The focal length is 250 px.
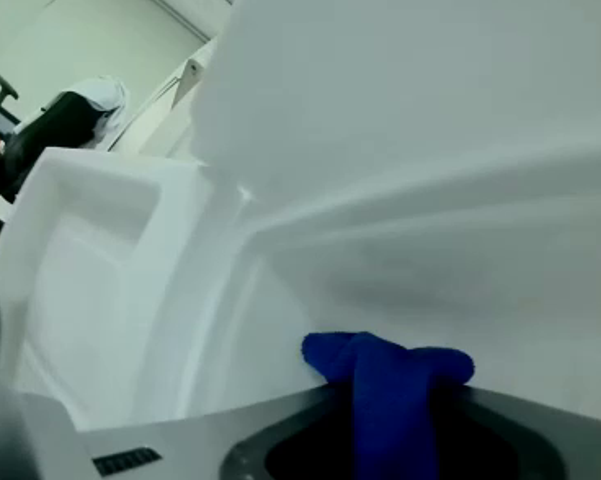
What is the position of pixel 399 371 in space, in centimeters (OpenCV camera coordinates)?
(3.5, 5.0, 8.0)

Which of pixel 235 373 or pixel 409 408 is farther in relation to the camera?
pixel 235 373

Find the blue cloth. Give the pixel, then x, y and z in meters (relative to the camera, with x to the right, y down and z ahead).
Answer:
[389,459], at (0.027, 0.082, 0.068)

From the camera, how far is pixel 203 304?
0.103m

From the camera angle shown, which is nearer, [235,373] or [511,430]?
[511,430]

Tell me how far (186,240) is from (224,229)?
0.056ft

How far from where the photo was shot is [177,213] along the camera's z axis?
0.388ft

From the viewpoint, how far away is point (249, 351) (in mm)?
100

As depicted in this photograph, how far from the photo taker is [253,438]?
6.0 centimetres

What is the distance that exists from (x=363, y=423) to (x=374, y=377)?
0.059 ft

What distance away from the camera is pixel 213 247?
0.112m

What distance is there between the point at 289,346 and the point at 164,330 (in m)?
0.053

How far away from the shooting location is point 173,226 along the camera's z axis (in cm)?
11.6

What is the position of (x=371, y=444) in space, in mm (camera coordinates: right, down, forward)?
(21, 76, 71)

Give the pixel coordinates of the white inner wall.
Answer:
[600,262]

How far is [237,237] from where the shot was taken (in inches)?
4.49

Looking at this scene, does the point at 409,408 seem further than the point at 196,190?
No

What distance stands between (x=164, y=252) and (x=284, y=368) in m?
0.073

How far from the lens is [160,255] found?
0.110 meters
